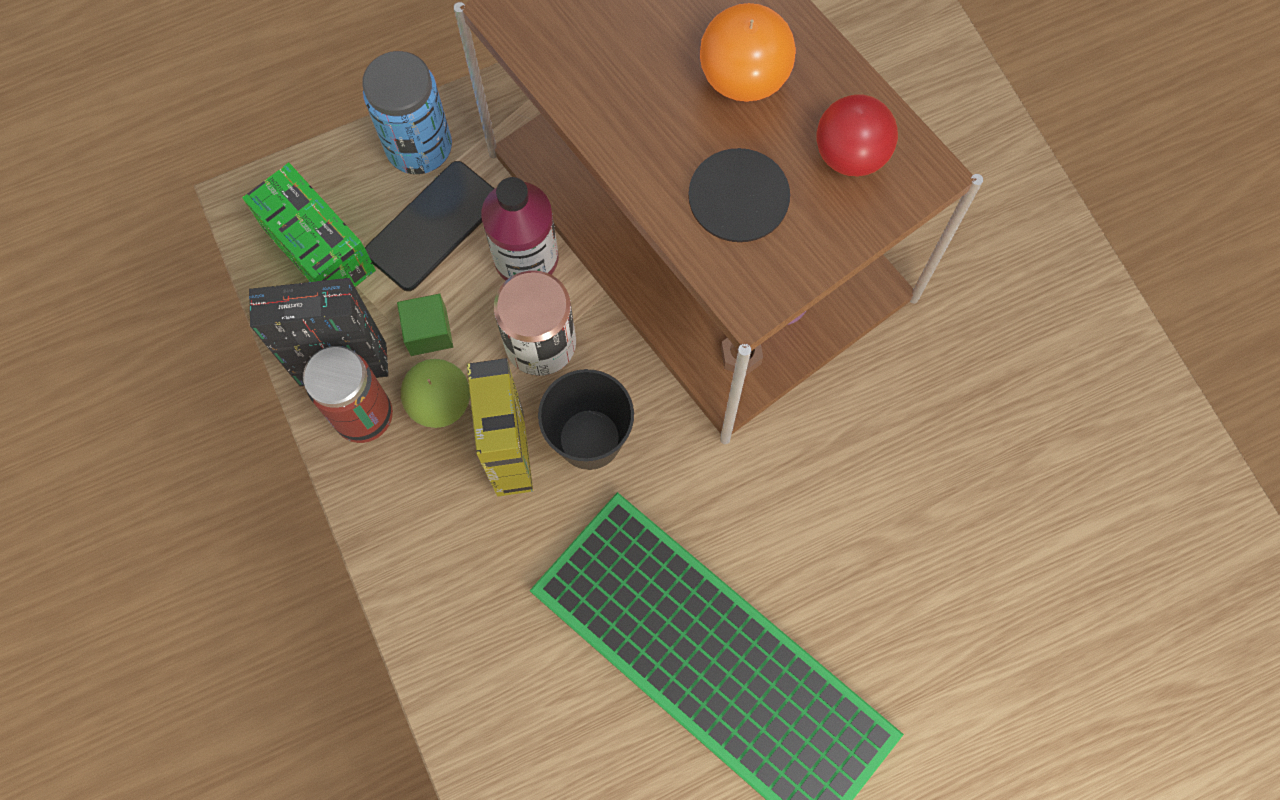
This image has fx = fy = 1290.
Report the depth value at the point at [585, 412].
(1) 1.32 m (2) 0.65 m
-> 1
Estimate how far from the lens the point at [637, 627] is.
(1) 7.01 m (2) 1.25 m (3) 3.94 m (4) 2.22 m
-> 2
Straight-line distance, the keyboard at [714, 661] to the box at [308, 228]?
(1) 1.25 m (2) 0.59 m
-> 2
